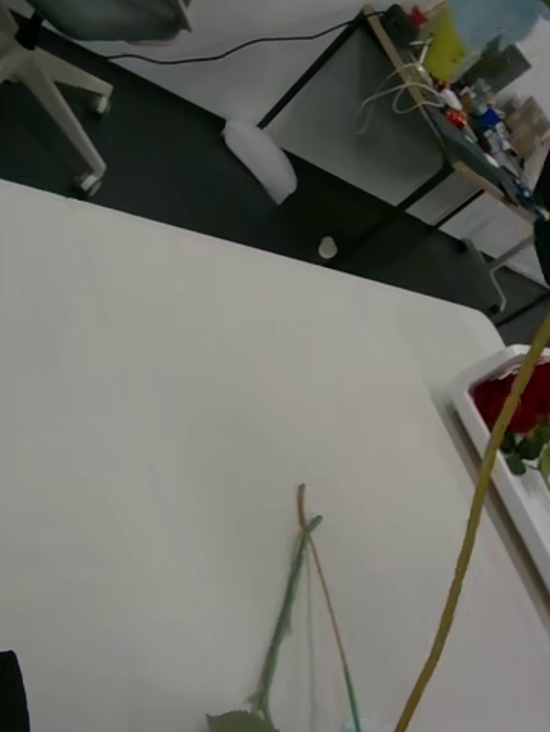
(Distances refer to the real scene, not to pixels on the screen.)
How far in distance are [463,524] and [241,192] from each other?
6.049 feet

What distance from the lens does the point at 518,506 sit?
73.1 cm

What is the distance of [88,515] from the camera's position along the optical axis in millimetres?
375

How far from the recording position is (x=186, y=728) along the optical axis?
1.135 ft

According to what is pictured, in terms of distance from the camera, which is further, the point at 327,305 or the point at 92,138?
the point at 92,138

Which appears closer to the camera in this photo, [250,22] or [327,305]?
[327,305]

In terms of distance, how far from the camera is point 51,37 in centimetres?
187.8

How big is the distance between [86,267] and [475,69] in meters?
2.490

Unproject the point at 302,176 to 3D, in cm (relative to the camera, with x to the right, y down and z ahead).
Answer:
(12.7, -86.6, 275.3)

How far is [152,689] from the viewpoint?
13.57 inches

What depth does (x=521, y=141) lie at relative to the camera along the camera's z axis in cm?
272.3

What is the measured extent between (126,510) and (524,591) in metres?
0.531

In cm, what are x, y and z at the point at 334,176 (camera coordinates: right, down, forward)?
(29.9, -94.5, 299.8)

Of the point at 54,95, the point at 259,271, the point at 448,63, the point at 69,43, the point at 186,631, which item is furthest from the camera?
the point at 448,63

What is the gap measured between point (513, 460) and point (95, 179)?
1335 millimetres

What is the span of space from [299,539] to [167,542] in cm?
12.9

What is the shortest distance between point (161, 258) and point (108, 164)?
55.17 inches

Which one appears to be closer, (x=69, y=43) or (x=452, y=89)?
(x=69, y=43)

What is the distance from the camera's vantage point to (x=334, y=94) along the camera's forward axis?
2460mm

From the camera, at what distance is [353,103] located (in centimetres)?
253.7

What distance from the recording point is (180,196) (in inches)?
78.06

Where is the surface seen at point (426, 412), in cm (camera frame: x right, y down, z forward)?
(19.5, 6.0, 76.5)

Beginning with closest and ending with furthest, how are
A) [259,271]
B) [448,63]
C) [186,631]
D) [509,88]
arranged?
1. [186,631]
2. [259,271]
3. [448,63]
4. [509,88]
